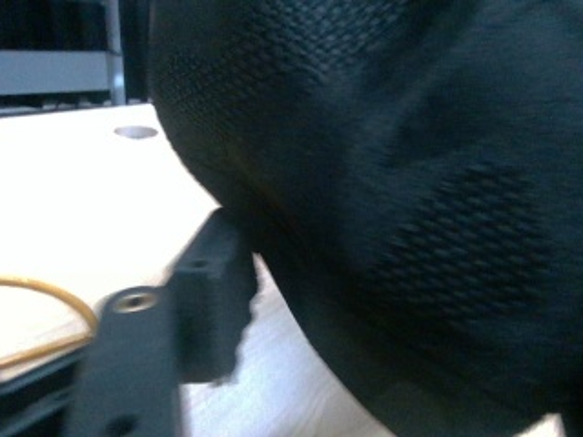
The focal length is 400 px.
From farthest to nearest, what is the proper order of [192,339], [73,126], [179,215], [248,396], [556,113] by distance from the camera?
[73,126] > [179,215] > [248,396] > [192,339] > [556,113]

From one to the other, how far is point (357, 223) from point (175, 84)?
0.048 meters

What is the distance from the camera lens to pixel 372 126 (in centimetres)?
6.6

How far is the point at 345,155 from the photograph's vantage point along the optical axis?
6.5 cm

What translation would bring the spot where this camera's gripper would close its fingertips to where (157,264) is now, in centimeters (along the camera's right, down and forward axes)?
(-11.0, 2.6, 16.9)

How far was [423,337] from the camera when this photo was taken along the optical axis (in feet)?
0.211

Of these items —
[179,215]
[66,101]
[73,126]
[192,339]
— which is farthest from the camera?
[66,101]

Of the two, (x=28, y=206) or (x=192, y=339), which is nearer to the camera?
(x=192, y=339)

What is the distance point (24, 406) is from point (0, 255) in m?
0.246

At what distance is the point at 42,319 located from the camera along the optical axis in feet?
0.745

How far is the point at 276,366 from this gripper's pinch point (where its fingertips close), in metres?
0.137

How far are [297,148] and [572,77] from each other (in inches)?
1.86

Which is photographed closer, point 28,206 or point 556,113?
point 556,113

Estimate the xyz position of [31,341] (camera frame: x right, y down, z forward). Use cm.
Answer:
(-13.6, 6.5, 21.4)

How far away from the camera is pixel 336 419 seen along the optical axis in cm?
20.0

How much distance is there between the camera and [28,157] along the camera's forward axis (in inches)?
14.99

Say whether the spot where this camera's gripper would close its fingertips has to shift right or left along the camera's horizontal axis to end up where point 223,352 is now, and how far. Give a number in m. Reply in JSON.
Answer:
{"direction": "left", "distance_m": 0.031}

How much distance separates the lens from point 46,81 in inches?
61.41

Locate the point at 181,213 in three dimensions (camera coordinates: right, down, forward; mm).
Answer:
(-92, -4, 339)

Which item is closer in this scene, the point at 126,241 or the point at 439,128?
the point at 439,128

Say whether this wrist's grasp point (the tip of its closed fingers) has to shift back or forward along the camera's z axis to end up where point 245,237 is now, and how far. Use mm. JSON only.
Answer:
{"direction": "back", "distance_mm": 18}

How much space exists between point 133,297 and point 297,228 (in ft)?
0.115

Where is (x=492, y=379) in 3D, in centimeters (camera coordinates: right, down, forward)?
(3.2, 2.6, 6.1)

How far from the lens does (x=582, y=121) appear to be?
0.190 feet

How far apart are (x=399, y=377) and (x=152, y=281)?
0.223m

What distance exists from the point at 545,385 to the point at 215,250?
0.213 feet

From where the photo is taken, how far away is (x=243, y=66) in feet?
0.238
